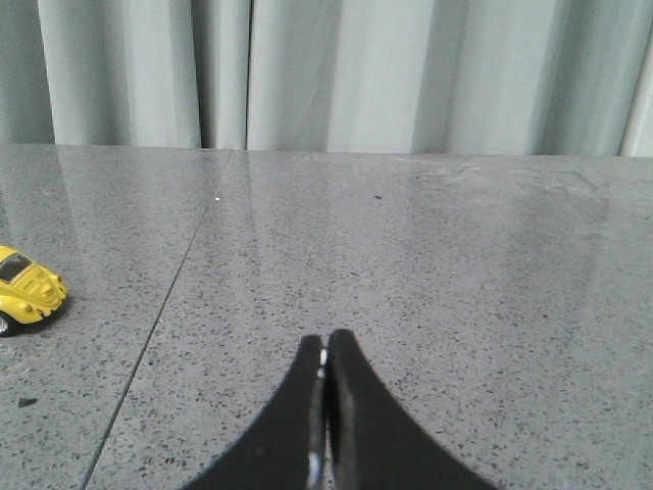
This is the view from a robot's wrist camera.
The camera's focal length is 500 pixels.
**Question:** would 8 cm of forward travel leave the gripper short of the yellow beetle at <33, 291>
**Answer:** yes

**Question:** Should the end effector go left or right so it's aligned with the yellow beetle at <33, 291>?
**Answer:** left

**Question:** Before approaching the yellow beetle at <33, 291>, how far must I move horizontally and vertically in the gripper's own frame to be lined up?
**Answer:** left 16.5 cm; down 5.8 cm

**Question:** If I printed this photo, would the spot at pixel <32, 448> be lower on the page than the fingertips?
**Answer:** yes

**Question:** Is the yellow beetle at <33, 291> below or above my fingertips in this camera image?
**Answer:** above

